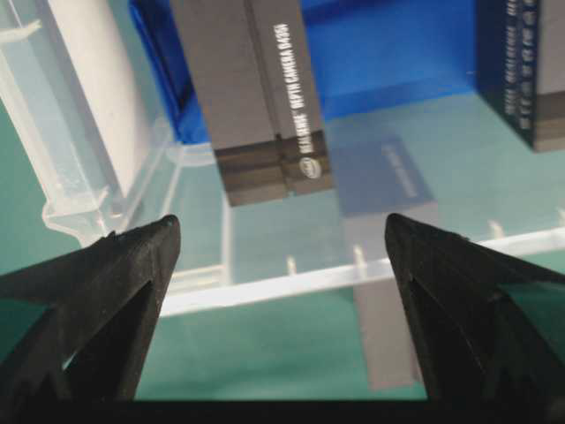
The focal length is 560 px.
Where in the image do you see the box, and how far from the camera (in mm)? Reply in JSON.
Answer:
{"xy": [251, 96], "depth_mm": 254}

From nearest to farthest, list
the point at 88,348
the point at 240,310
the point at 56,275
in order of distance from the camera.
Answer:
1. the point at 56,275
2. the point at 88,348
3. the point at 240,310

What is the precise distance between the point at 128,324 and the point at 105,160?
0.12 m

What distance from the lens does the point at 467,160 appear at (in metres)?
0.30

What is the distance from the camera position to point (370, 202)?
28.2 cm

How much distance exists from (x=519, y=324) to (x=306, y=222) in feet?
0.62

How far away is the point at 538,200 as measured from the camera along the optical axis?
25.5 centimetres

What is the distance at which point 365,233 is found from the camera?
25.9 centimetres

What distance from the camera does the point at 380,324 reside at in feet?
1.16

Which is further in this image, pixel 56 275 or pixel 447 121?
pixel 447 121

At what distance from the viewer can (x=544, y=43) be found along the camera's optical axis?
0.24m

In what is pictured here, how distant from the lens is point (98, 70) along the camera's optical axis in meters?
0.25

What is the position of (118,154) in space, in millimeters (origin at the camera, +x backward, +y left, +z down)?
(-256, 71, -25)

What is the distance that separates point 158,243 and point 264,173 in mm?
132

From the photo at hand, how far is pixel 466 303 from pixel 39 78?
0.17m

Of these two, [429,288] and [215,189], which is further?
[215,189]

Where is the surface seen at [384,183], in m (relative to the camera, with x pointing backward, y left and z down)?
(-0.295, -0.058, -0.013)

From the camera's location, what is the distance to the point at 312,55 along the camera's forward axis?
33.1 centimetres
